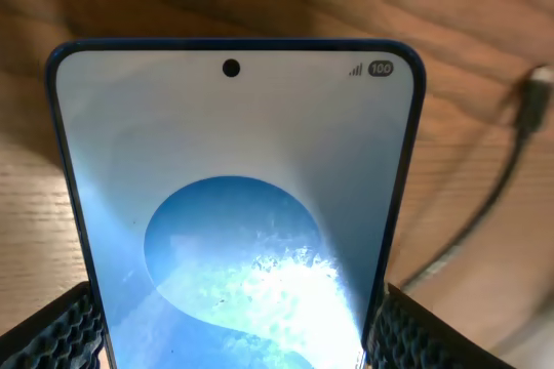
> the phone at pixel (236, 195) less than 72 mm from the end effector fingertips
yes
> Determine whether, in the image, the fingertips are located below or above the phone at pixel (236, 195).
below
